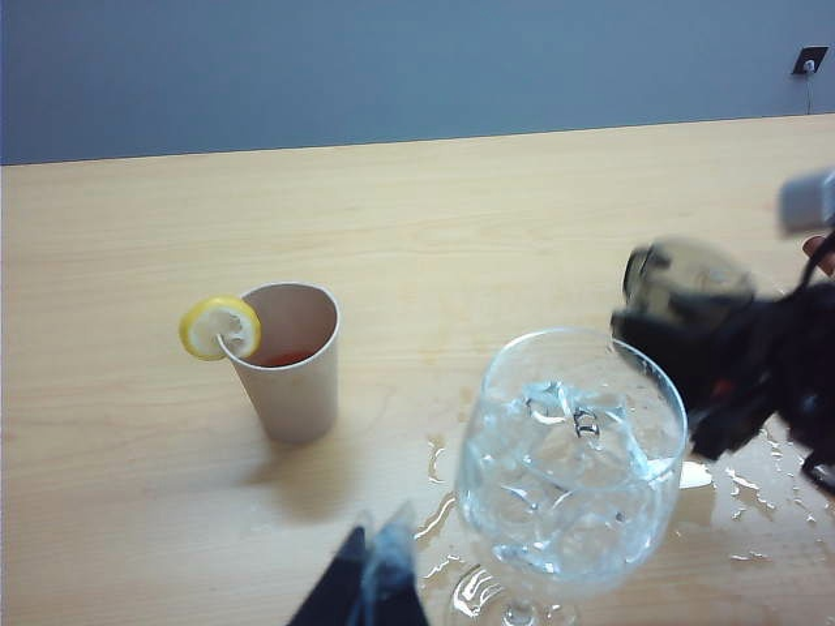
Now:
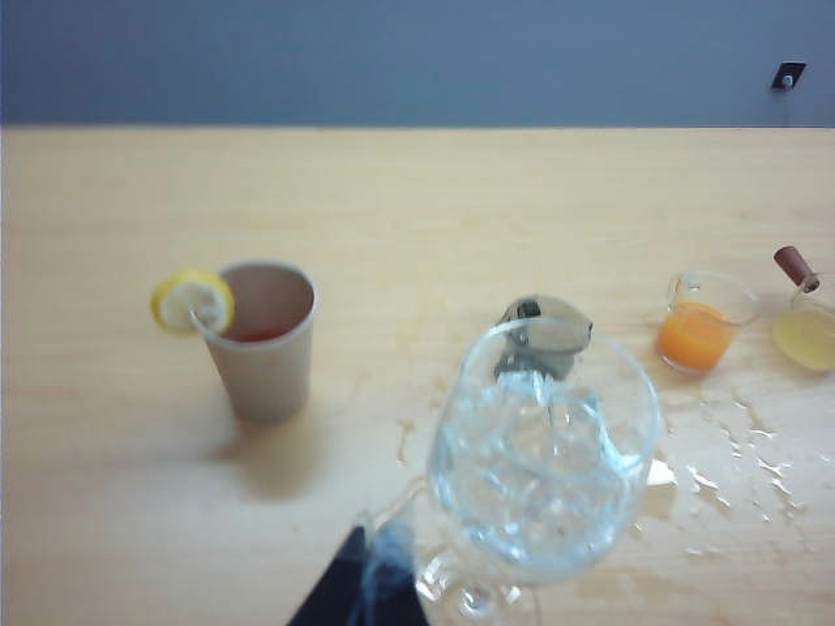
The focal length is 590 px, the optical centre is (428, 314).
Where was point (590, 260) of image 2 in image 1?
[613, 262]
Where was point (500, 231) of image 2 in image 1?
[519, 238]
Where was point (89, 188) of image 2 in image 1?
[115, 221]
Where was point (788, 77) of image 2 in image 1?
[810, 62]
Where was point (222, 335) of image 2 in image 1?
[250, 360]
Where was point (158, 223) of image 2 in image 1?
[183, 251]
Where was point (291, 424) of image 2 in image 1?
[322, 444]
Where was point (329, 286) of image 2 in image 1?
[352, 303]
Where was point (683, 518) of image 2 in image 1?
[724, 522]
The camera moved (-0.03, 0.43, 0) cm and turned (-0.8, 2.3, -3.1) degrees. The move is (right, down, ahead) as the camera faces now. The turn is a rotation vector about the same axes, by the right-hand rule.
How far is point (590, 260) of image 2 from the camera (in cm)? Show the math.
In image 1: (613, 262)
Lens distortion: small
Without the rotation = (613, 262) rotated by (0.8, -2.3, 3.1) degrees = (590, 264)
Disparity in y = 264 − 260 = 4 px, too small to triangulate
Depth ≈ 56.0 cm
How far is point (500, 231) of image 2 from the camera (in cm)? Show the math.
In image 1: (519, 238)
Lens distortion: small
Without the rotation = (519, 238) rotated by (0.8, -2.3, 3.1) degrees = (499, 234)
Disparity in y = 234 − 231 = 3 px, too small to triangulate
Depth ≈ 58.0 cm
